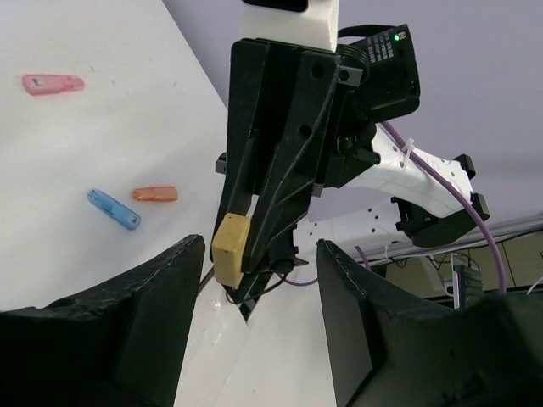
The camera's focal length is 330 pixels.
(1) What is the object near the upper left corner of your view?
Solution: It is a small pink stick-like piece lying on the white surface.
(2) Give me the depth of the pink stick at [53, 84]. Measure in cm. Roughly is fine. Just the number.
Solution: 48
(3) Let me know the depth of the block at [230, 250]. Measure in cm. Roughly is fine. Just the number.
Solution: 16
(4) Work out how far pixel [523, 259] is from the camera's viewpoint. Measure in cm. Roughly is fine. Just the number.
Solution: 186
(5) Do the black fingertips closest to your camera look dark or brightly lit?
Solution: Dark
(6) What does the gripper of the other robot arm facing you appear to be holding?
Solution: A yellowish-tan block
